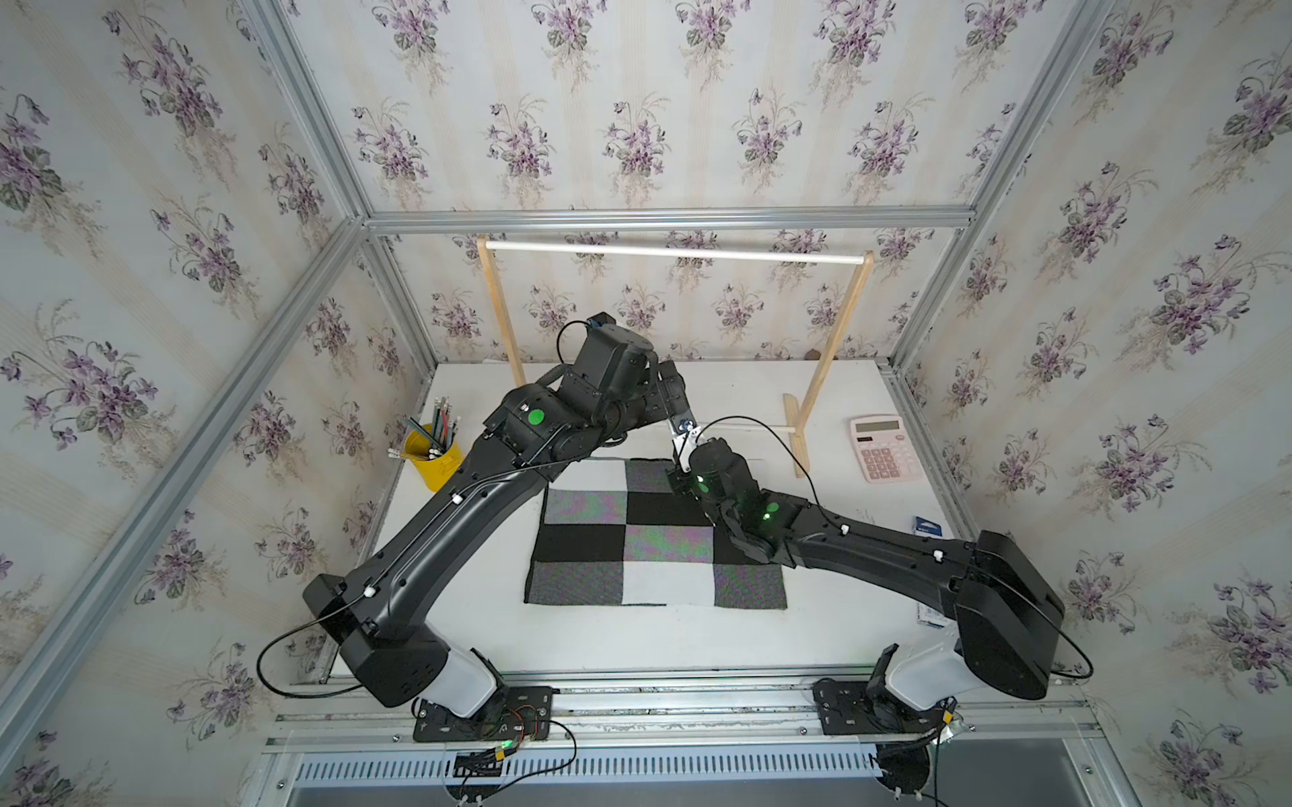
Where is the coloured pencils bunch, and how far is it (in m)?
(438, 442), 0.957 m
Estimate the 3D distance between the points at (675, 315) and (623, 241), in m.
0.23
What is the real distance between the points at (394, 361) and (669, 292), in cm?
64.9
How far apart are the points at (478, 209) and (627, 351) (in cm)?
69.7
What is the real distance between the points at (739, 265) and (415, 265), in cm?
71.7
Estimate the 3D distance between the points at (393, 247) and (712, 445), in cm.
83.7
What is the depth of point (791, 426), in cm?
109.4
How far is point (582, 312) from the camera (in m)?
1.17
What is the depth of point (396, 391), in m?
1.14
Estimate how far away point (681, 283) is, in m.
1.12
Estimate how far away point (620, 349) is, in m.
0.46
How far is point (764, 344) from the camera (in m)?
1.25
